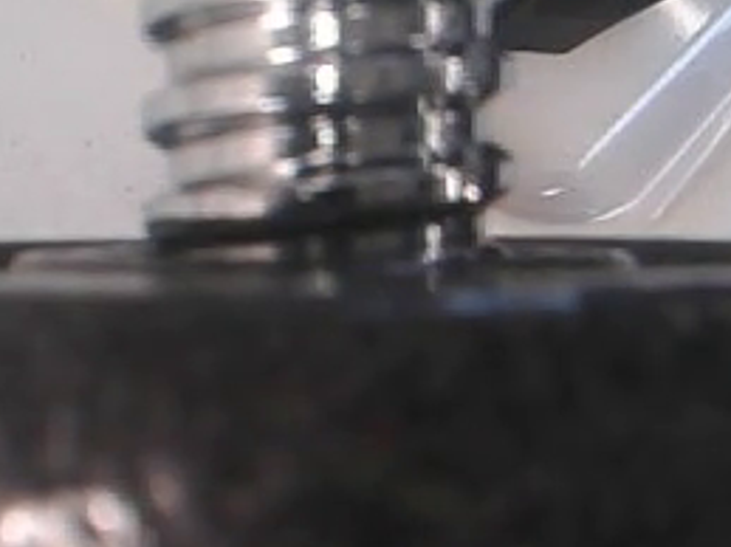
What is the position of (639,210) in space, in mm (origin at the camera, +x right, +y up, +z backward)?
(51, 12, -264)

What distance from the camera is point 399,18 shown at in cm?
8.4

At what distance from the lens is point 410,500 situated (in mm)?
61

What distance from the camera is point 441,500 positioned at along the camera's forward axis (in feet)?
0.201

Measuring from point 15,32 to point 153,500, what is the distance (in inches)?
7.77

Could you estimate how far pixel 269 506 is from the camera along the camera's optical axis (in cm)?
6.1

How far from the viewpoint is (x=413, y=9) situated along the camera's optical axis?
84 mm

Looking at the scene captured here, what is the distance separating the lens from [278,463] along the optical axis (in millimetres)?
61

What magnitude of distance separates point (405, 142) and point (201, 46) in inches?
0.55

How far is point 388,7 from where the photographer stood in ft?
0.274

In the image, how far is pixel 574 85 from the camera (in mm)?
274

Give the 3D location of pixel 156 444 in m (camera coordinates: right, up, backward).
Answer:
(-0.009, -0.008, -0.063)

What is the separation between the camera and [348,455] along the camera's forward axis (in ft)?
0.201

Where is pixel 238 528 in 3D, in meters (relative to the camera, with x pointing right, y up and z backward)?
(-0.006, -0.011, -0.061)
